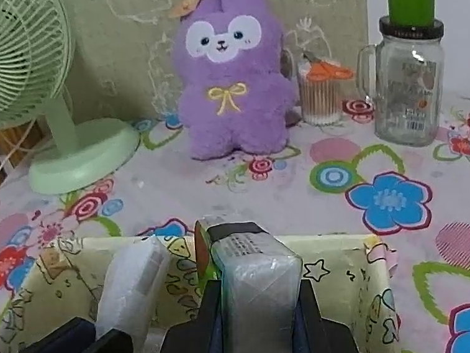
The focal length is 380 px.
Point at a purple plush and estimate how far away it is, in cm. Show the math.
Position in the image: (236, 96)
Edges: (179, 75), (280, 64)
Size in the image = √((280 - 179)² + (75 - 64)²) = 102 px
Physical size ≈ 11.9 cm
Distance = focal length · physical size / size in the image = 380 · 11.9 / 102 = 44.3 cm
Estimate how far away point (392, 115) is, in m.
0.397
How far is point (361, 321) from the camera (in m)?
0.175
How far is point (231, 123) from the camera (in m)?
0.416
